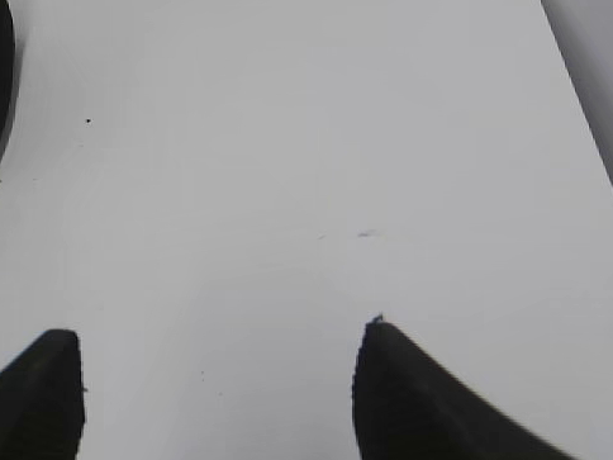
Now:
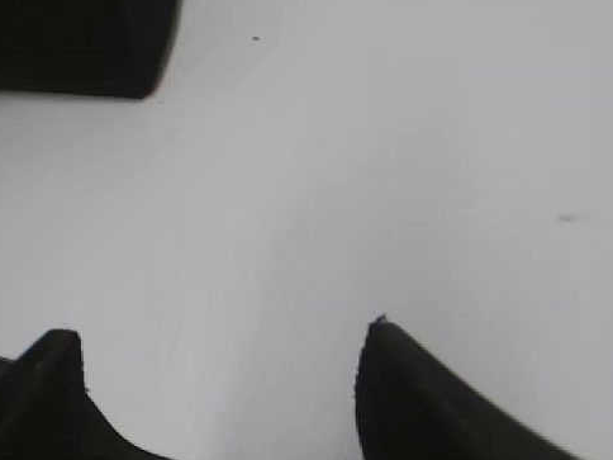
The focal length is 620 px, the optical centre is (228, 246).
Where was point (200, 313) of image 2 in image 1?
hidden
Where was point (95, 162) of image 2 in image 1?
out of view
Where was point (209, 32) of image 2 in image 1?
[43, 119]
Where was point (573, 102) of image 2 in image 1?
[358, 145]
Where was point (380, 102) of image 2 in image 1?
[203, 161]
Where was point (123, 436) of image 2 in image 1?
out of view
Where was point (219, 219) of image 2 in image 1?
[67, 277]
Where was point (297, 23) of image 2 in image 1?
[123, 105]
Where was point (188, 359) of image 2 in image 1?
hidden
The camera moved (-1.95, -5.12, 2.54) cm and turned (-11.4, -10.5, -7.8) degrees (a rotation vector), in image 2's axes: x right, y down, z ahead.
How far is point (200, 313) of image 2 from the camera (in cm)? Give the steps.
Same point in image 1: hidden, so can't triangulate
Depth ≈ 34.6 cm
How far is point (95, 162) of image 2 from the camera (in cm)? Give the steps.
Same point in image 1: out of view, so can't triangulate
Depth ≈ 39.0 cm
